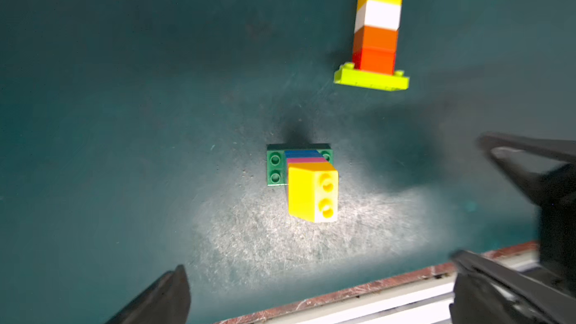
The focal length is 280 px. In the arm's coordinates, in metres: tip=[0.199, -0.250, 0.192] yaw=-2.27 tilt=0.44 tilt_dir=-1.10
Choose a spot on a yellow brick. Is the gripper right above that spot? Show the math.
Yellow brick: pixel (312, 179)
Spot straight below the gripper: (294, 199)
Gap right in the image ~ 0.012 m
Gap up in the image ~ 0.017 m
Image right, in the arm's axes = (cos(yaw), sin(yaw)) = (cos(-2.27), sin(-2.27)) = (-0.644, -0.765)
Image up, in the arm's axes = (-sin(yaw), cos(yaw)) = (0.765, -0.644)
Move = gap right * image right + gap up * image up = 0.012 * (-0.644, -0.765) + 0.017 * (0.765, -0.644) = (0.005, -0.020) m
Target = tip + move = (0.199, -0.250) + (0.005, -0.020) = (0.204, -0.270) m
Length of the move = sqrt(0.005**2 + (-0.020)**2) = 0.021 m
Lined up (within 0.02 m)? 0.021 >= 0.02, so no
